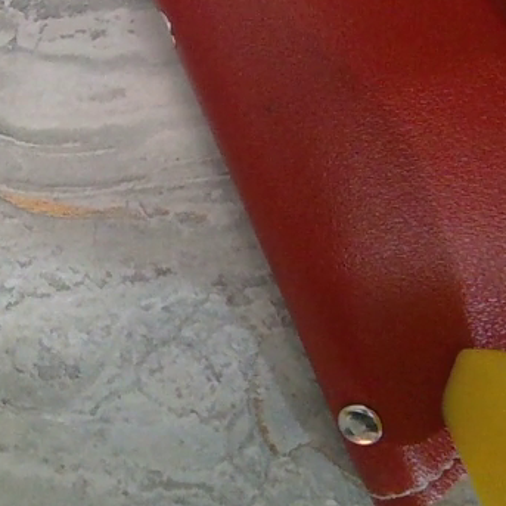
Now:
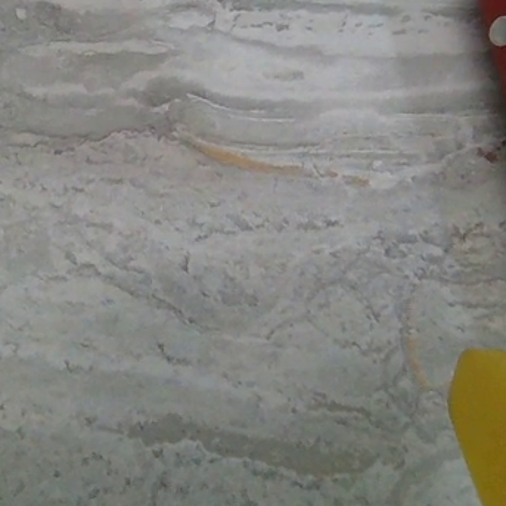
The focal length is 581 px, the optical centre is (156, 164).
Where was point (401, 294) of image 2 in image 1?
[247, 348]
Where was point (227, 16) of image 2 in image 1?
[32, 29]
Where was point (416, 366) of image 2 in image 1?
[266, 430]
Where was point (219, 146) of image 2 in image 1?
[27, 193]
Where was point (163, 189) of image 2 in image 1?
out of view
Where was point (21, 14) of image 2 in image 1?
out of view
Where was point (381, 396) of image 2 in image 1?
[224, 468]
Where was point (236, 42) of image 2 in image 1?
[43, 60]
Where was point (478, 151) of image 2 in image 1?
hidden
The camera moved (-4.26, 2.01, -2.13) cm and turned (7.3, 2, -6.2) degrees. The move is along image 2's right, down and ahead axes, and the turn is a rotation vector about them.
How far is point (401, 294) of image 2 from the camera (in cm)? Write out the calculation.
In image 1: (247, 348)
Lens distortion: small
Corrected for the turn = (247, 348) rotated by (-7.3, -2, 6.2) degrees = (205, 440)
Parallax in x = 205 - 401 = -196 px
Pixels from centre = 205 - 156 = 49 px
Depth = (focal length × move right - pixels from centre × move ahead) / parallax = (581 × (-4.26) - 49 × (-2.13)) / (-196) = (-2475.06 - (-104.37)) / (-196) = -2370.69 / (-196) = 12.1 cm
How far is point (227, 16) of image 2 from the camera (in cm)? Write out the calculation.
In image 1: (32, 29)
Lens distortion: small
Corrected for the turn = (32, 29) rotated by (-7.3, -2, 6.2) degrees = (25, 91)
Parallax in x = 25 - 227 = -202 px
Pixels from centre = 25 - 156 = -131 px
Depth = (focal length × move right - pixels from centre × move ahead) / parallax = (581 × (-4.26) - (-131) × (-2.13)) / (-202) = (-2475.06 - 279.03) / (-202) = -2754.09 / (-202) = 13.6 cm
